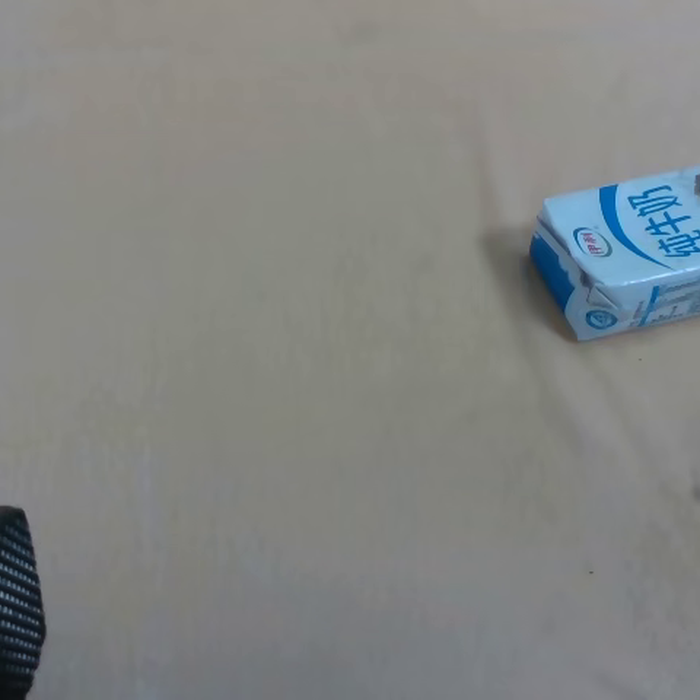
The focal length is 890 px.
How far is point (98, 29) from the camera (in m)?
0.574
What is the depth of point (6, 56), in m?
0.557
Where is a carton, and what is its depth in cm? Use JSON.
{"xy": [662, 250], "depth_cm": 42.1}
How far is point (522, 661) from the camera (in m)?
0.355
